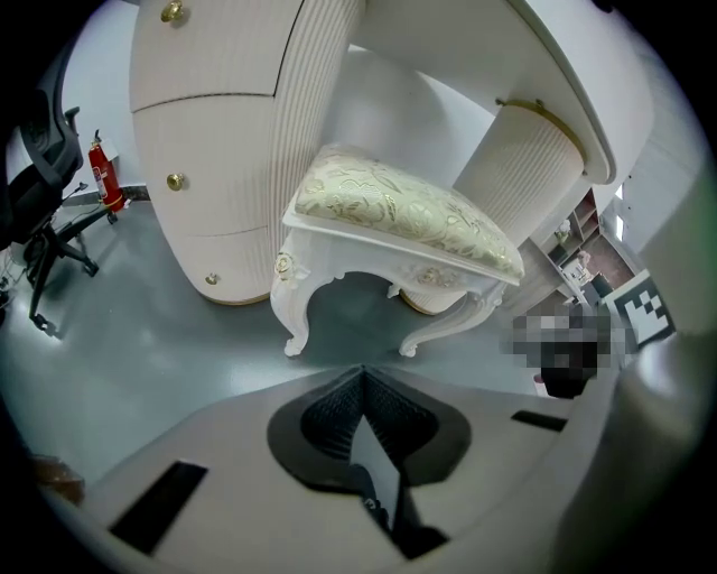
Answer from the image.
Relative to the camera, point column 332, row 323 sits at a depth of 47.9 cm.
The direct distance between point column 364, row 193 and the stool at column 403, row 212 works out to 4.1 cm.
From the viewpoint, point column 245, row 371 is farther than the stool at column 403, row 212 by approximately 17.3 cm.
The picture puts point column 364, row 193 at a depth of 14.0 cm.
Comparing point column 245, row 404 and point column 353, row 241, the more distant object is point column 353, row 241.
From the camera's viewpoint, the closer of point column 464, row 168 and point column 342, row 201 is point column 342, row 201.
The segment joining point column 353, row 241 and point column 245, row 371 has a length of 39.0 cm.
